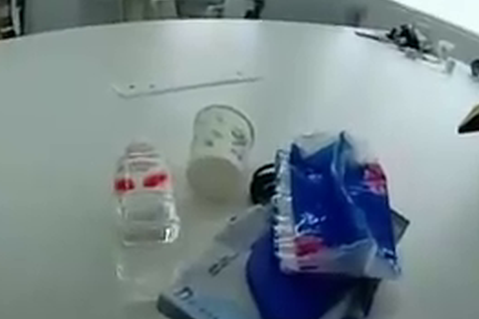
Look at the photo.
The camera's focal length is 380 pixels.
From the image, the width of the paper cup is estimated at 5 centimeters.
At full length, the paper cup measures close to 10 centimeters.
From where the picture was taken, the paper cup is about 36 centimeters away.
